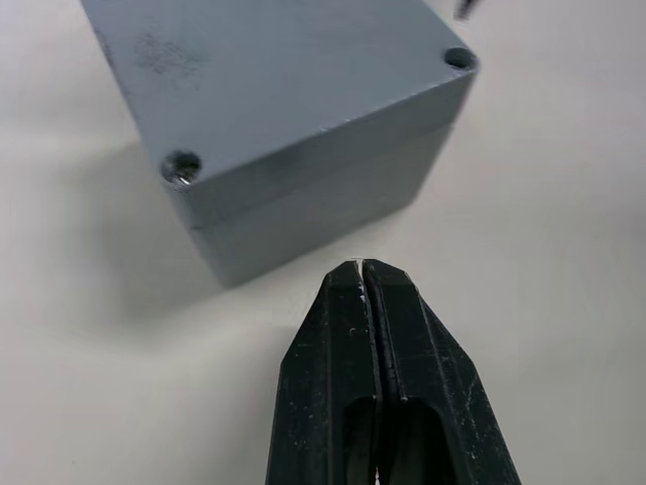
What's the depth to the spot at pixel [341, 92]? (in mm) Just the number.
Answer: 93
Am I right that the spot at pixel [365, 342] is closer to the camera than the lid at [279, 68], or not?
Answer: yes
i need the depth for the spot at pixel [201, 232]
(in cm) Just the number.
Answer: 10.1
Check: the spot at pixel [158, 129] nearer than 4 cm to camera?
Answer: no
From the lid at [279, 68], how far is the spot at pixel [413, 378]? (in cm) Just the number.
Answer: 7.6
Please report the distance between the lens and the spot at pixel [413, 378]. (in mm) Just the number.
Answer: 59
